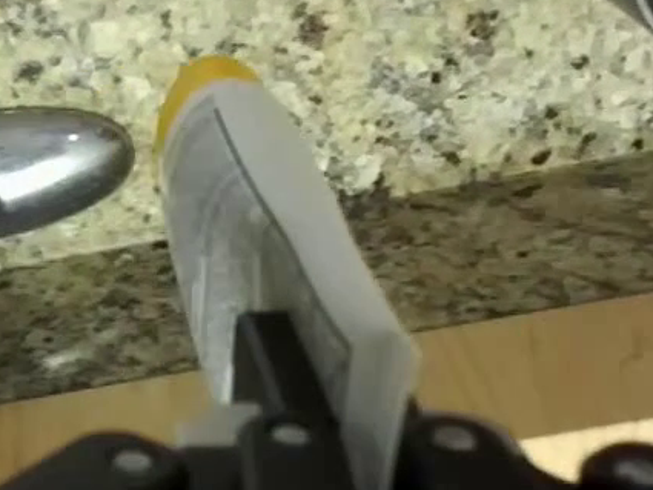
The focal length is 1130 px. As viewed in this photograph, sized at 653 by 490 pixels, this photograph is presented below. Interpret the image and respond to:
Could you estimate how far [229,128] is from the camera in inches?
7.26

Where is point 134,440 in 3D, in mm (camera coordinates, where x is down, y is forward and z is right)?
(21, 122, -21)

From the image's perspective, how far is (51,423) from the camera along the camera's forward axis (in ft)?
1.201

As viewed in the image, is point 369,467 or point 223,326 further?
point 223,326

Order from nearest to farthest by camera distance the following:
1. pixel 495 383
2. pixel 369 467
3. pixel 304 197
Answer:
pixel 369 467 → pixel 304 197 → pixel 495 383

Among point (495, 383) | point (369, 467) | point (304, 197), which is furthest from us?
point (495, 383)

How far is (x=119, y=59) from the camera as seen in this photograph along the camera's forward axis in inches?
15.79

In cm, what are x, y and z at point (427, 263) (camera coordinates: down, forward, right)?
(0.7, 42.4, 3.5)

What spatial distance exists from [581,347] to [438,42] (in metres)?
0.122

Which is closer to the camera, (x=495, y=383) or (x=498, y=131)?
(x=495, y=383)

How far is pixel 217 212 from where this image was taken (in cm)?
18.5

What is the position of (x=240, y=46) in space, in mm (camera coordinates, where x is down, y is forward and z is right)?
(-71, 408, -31)

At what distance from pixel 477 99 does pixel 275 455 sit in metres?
0.331

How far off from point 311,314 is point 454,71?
0.956 feet

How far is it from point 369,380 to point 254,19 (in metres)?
0.282

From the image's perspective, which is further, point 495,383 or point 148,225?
point 148,225

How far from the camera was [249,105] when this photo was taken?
0.620 feet

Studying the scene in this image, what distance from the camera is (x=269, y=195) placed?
0.555 ft

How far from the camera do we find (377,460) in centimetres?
13.4

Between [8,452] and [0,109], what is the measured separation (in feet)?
0.418

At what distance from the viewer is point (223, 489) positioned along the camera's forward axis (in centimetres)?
12.5

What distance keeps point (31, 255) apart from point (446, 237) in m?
0.161

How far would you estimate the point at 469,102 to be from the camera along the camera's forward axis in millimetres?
441
